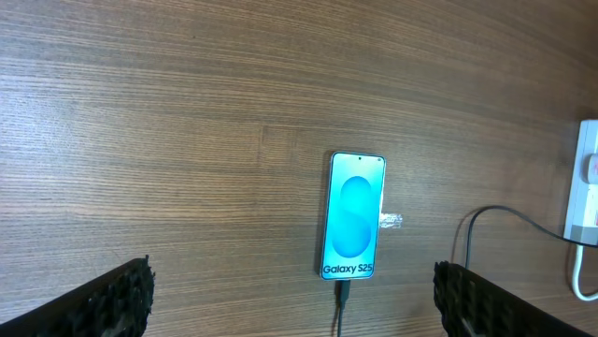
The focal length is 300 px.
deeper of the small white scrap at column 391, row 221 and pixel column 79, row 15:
the small white scrap at column 391, row 221
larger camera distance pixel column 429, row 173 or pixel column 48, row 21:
pixel column 429, row 173
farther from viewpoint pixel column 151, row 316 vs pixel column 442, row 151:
pixel column 442, row 151
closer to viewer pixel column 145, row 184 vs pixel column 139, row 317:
pixel column 139, row 317
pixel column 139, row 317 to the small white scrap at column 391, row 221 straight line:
33.1cm
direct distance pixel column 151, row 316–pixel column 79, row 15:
27.7cm
